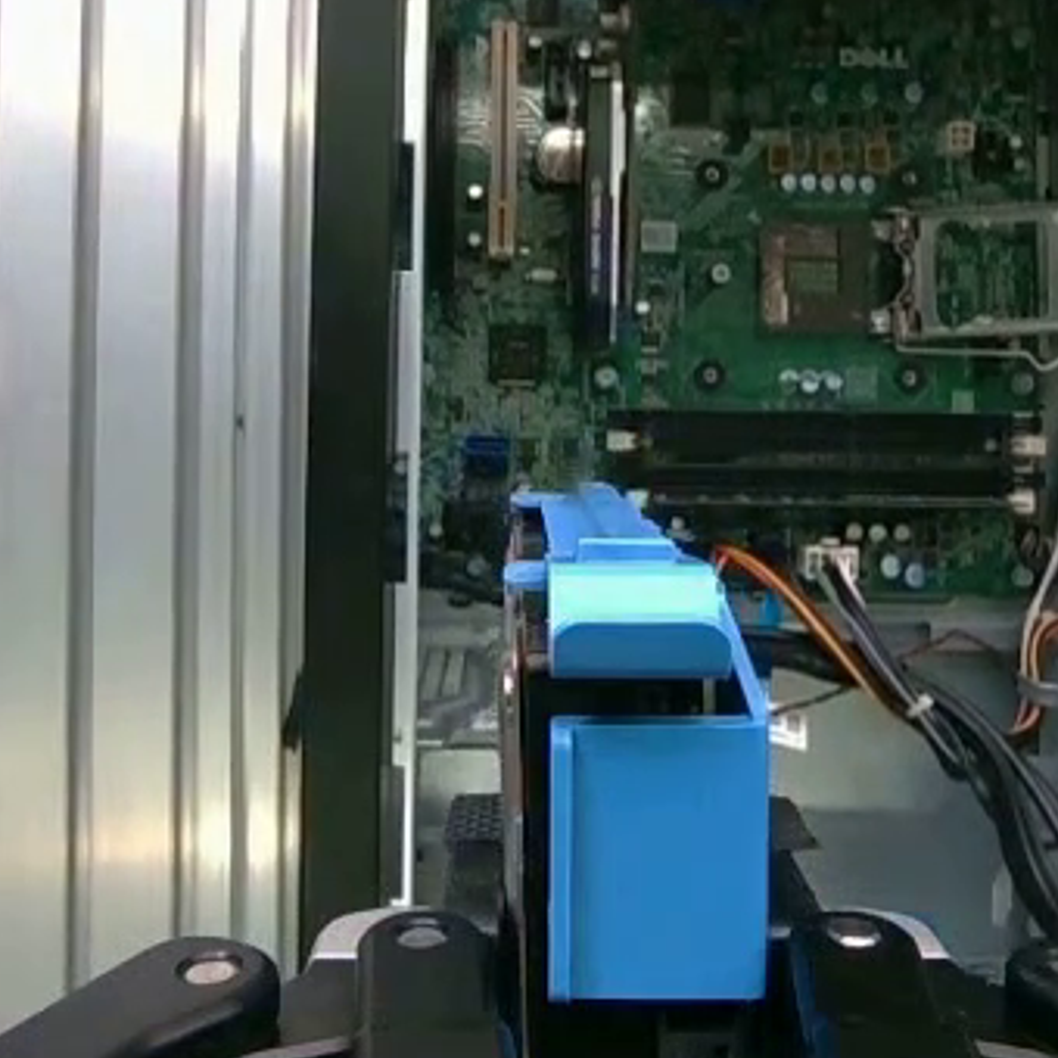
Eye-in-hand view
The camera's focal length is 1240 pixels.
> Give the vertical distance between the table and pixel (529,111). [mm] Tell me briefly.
It's 24 mm up.
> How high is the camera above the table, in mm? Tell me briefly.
The camera is at 474 mm.
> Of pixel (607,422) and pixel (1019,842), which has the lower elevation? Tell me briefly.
Pixel (607,422) is lower.
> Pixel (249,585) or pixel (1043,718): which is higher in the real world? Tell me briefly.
Pixel (1043,718) is higher.
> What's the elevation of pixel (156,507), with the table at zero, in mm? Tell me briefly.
It's 0 mm up.
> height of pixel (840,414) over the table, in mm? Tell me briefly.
Its height is 25 mm.
